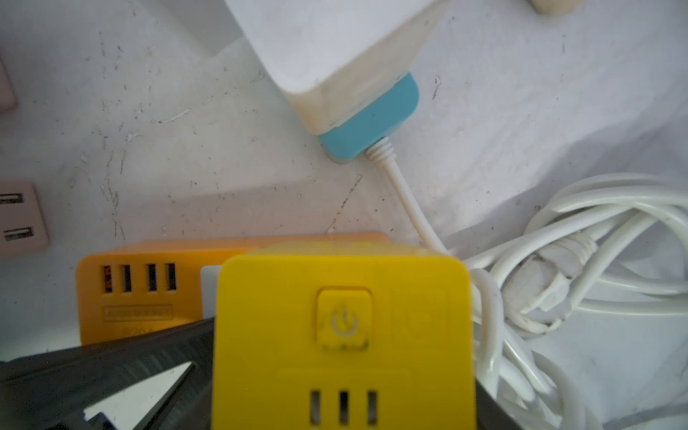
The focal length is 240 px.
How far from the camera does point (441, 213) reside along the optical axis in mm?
145

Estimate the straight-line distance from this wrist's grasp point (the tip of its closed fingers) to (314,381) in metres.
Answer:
0.044

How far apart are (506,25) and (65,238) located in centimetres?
28.3

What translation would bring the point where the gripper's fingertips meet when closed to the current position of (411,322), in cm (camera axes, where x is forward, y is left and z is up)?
(-4.0, -1.6, 2.7)

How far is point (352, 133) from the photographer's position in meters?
0.109

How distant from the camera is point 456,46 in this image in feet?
0.440

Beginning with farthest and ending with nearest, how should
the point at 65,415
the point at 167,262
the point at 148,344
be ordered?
the point at 167,262, the point at 148,344, the point at 65,415

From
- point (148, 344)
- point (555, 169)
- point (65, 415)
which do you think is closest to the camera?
point (65, 415)

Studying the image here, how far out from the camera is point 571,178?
0.467ft

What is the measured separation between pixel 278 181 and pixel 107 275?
0.094 meters

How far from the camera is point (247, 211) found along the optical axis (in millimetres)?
145

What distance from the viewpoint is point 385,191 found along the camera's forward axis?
143 millimetres

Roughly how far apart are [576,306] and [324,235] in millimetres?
145

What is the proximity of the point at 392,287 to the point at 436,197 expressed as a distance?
0.101 metres

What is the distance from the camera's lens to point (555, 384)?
0.372ft

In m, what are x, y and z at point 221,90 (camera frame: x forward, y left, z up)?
(0.137, 0.067, 0.064)

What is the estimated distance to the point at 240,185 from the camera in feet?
0.468

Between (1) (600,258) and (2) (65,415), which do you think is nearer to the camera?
(2) (65,415)

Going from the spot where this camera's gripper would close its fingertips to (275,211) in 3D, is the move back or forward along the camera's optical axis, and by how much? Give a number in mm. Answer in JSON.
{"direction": "forward", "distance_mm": 49}

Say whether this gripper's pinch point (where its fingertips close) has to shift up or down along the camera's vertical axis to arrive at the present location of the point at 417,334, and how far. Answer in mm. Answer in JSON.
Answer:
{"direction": "up", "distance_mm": 24}

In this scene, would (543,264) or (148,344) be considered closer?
(148,344)

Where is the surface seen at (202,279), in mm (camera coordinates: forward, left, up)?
(117, 67, -31)

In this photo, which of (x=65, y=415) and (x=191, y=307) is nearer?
(x=65, y=415)

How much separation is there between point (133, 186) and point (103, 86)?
5.4 cm

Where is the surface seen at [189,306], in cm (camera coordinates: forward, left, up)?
(11.8, 7.4, -4.4)

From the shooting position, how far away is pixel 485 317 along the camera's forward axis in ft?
0.329

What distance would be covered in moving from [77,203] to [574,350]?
0.319m
